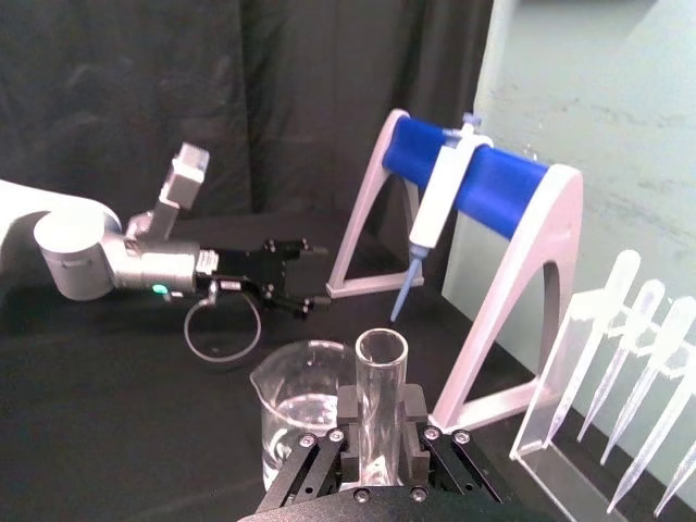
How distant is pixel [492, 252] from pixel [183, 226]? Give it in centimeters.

Approximately 65 cm.

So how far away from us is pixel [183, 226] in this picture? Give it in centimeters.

Approximately 83 cm.

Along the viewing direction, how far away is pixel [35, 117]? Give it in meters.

Approximately 0.69 m.

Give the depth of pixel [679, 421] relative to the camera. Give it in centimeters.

Approximately 66 cm.

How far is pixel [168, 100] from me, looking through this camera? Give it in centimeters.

Approximately 75 cm.

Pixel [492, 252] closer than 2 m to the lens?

Yes.

